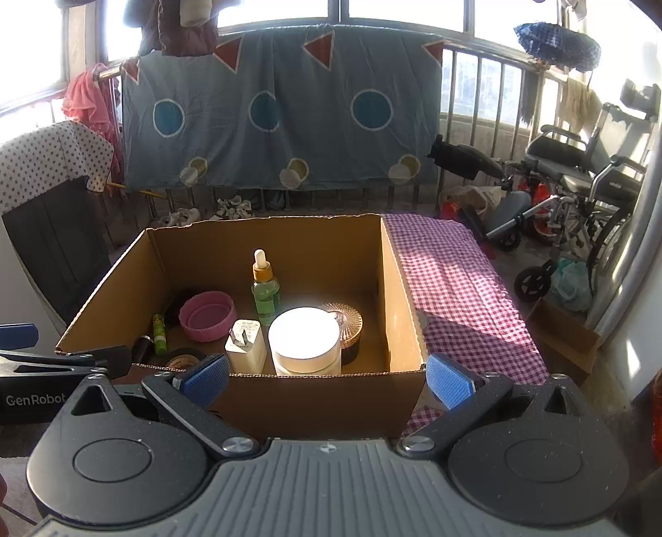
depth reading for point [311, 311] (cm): 23
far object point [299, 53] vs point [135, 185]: point [135, 185]
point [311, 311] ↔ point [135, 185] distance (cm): 178
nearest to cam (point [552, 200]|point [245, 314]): point [245, 314]
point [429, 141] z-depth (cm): 140
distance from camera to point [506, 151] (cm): 144
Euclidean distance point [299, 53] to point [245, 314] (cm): 135
